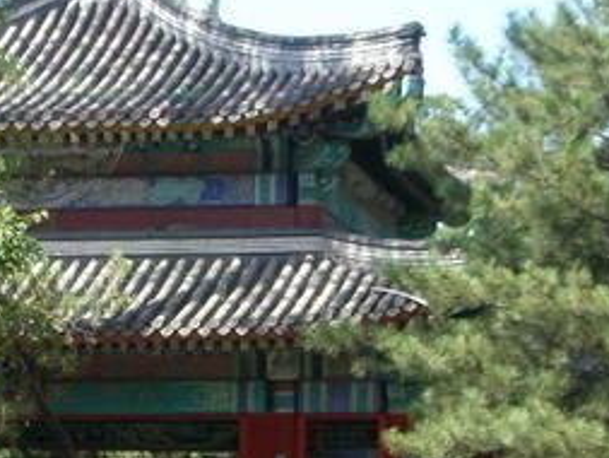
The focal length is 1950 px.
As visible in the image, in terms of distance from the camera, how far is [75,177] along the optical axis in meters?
20.5

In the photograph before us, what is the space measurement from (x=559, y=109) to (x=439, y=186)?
1464mm

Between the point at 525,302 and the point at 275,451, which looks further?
the point at 275,451

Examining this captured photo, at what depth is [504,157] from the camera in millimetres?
16160

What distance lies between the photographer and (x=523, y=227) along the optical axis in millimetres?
16495

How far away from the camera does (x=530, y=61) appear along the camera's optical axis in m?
17.0

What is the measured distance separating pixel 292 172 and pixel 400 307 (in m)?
2.73

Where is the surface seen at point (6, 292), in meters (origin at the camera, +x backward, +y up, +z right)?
(-16.95, -0.55, -2.61)

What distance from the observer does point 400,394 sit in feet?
62.5

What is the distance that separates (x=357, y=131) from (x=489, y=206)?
3655mm

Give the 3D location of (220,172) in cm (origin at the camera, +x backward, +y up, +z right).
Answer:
(-2031, 59, -87)

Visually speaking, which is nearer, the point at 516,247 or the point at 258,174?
the point at 516,247

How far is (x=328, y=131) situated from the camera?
65.2 feet

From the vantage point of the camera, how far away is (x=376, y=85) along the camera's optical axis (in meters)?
19.2

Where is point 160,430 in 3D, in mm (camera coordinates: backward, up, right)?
(-21100, -2181, -1563)

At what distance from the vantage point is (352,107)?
1950 centimetres

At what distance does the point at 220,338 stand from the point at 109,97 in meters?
3.49

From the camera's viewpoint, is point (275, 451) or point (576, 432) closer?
point (576, 432)

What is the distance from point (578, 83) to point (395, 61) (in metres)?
3.48

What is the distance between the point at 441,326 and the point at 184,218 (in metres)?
4.26

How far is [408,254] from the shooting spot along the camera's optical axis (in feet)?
62.4
